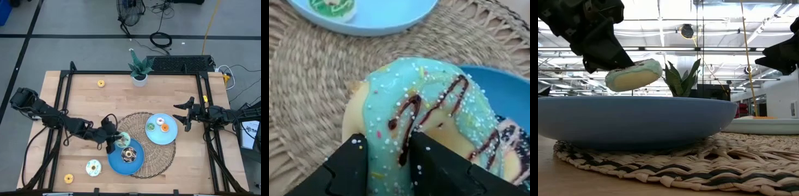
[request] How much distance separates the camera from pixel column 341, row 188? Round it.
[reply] Roughly 6 centimetres
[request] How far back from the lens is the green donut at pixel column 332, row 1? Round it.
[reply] Roughly 25 centimetres
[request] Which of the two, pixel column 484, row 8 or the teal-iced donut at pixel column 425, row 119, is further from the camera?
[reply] Pixel column 484, row 8
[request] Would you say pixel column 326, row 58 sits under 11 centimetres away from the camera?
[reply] No
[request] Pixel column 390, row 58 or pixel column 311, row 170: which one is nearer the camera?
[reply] Pixel column 311, row 170
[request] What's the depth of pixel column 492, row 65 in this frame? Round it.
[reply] Roughly 29 centimetres
